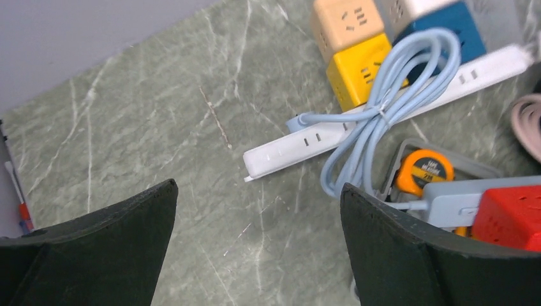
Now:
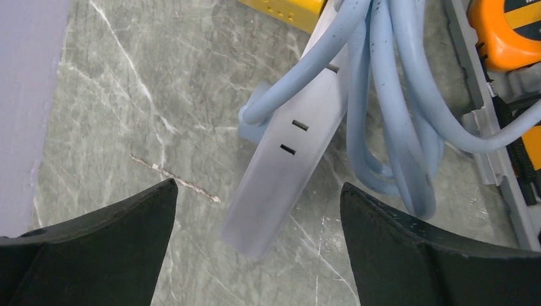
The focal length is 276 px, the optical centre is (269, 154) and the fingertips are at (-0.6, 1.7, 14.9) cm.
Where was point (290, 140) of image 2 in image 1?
[310, 139]
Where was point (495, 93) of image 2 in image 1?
[390, 194]
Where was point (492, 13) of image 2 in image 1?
[409, 162]
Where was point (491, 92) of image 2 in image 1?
[389, 192]
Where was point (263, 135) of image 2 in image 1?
[300, 129]
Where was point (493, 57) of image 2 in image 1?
[398, 178]
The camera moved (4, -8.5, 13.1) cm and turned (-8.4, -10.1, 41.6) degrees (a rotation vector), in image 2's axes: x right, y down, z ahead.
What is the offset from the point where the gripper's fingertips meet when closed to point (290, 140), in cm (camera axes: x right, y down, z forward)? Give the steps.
Match in image 1: (310, 139)
Lens distortion: small
Without the rotation = (310, 139) rotated by (8.4, 10.1, -41.6) degrees = (322, 57)
Parallax in y = 57 - 140 = -83 px
Pixels from centre = 57 - 154 = -97 px
Depth = (focal length · move down - pixels from centre · move ahead) / parallax = (276 · (-8.5) - (-97) · 13.1) / (-83) = (-2346 - (-1270.7)) / (-83) = -1075.3 / (-83) = 13.0 cm
Right of the camera = (x - centre x) · depth / focal length = (290 - 269) · 13.0 / 276 = 1.0 cm
Down from the camera = (y - centre y) · depth / focal length = (140 - 154) · 13.0 / 276 = -0.7 cm
Offset = (right, down, depth) - fingertips = (1.0, -0.7, 13.0) - (-0.6, 1.7, 14.9) = (1.6, -2.4, -1.9) cm
If I closed now, would that point be between the fingertips? no
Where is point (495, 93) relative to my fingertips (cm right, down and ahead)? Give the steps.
Match in image 1: (390, 194)
Lens distortion: small
Without the rotation = (390, 194) rotated by (8.4, 10.1, -41.6) degrees = (432, 40)
Parallax in x = 432 - 495 = -63 px
Pixels from centre = 432 - 269 = 163 px
Depth = (focal length · move right - pixels from centre · move ahead) / parallax = (276 · 4 - 163 · 13.1) / (-63) = (1104 - 2135.3) / (-63) = -1031.3 / (-63) = 16.4 cm
Right of the camera ≈ 13.6 cm
Down from the camera ≈ -3.7 cm
Offset = (right, down, depth) - fingertips = (13.6, -3.7, 16.4) - (-0.6, 1.7, 14.9) = (14.2, -5.4, 1.5) cm
If I closed now, would that point be between the fingertips? no
